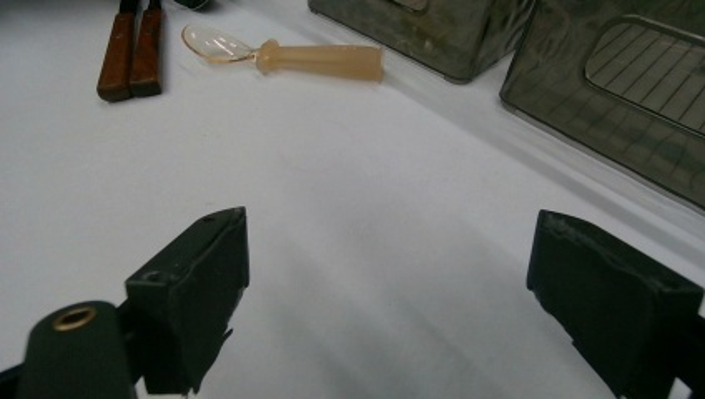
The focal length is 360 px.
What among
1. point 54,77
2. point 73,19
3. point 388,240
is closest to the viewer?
point 388,240

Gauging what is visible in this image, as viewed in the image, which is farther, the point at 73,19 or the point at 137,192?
the point at 73,19

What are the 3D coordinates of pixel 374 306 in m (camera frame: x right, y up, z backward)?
(0.008, -0.039, -0.131)

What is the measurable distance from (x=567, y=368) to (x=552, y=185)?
0.274ft

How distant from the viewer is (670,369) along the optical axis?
0.06 m

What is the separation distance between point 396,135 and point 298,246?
81 millimetres

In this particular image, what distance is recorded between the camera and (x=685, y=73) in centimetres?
22.3

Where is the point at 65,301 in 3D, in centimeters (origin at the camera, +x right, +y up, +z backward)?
(-10.6, -3.8, -13.3)

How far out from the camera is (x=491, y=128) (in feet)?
0.63

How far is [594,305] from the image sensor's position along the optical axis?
0.241 feet

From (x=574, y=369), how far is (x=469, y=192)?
0.258 ft

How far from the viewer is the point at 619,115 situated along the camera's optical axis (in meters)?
0.16

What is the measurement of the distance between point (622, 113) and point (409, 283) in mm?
125

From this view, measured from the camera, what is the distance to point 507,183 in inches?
6.65

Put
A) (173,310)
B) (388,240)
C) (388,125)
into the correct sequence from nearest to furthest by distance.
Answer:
(173,310) < (388,240) < (388,125)

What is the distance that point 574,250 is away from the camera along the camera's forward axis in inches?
3.12

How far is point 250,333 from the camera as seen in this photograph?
4.92 inches

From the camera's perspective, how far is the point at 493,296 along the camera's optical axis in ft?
0.44

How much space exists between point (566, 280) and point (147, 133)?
20.0 centimetres

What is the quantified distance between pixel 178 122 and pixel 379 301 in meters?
0.15

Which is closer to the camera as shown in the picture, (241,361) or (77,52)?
(241,361)

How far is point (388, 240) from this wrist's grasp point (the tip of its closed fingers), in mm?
38

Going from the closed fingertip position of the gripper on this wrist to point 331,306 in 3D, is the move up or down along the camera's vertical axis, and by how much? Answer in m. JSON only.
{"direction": "down", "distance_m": 0.032}

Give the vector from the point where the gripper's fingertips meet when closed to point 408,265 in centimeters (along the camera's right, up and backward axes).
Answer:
(1.3, -1.9, -2.9)

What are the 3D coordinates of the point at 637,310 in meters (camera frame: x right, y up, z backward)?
(0.050, -0.019, -0.063)

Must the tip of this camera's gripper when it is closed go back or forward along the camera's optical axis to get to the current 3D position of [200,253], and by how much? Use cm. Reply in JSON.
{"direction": "back", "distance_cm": 4.4}

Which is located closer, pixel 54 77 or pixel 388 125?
pixel 388 125
